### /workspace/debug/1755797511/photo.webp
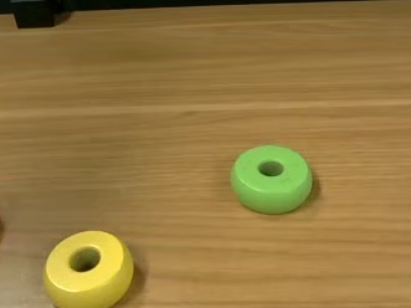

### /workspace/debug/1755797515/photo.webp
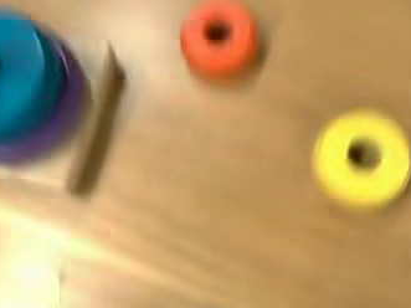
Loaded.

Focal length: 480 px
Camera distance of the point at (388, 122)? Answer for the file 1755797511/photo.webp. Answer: 38.5 centimetres, roughly.
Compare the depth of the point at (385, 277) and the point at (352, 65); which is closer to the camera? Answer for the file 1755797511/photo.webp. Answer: I'd say the point at (385, 277).
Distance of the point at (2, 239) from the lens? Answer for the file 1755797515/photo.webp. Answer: Roughly 26.4 centimetres from the viewpoint.
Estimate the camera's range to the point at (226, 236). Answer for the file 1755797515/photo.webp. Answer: I'd estimate 25.3 centimetres.
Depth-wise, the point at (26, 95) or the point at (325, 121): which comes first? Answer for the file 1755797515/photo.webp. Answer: That's the point at (26, 95).
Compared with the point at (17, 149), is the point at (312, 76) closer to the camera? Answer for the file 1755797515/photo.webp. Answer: no
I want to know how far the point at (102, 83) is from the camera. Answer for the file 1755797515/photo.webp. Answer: 26.5 centimetres, roughly.
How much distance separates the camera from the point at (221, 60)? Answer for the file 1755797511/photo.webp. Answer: Approximately 48.2 centimetres.
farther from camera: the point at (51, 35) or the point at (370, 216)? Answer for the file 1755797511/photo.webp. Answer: The point at (51, 35), by depth.
